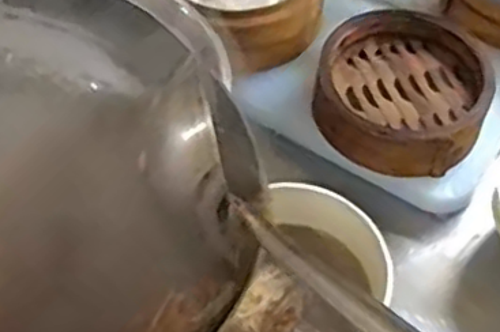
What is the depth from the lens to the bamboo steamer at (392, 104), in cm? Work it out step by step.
Opposite edges: (312, 91), (495, 91)
Real size across the view ≈ 15.7 cm
Size in pixels = 495 − 312 = 183 px
Focal length ≈ 810 px
Distance from the camera = focal length × real size ÷ size in pixels = 810 × 15.7 ÷ 183 = 69.5 cm
